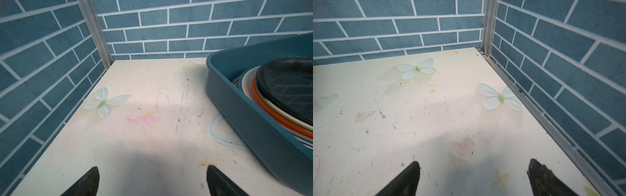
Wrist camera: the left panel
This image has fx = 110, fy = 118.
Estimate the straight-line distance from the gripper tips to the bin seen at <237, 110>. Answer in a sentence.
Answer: The bin seen at <237, 110> is located 15.2 centimetres from the end effector's fingertips.
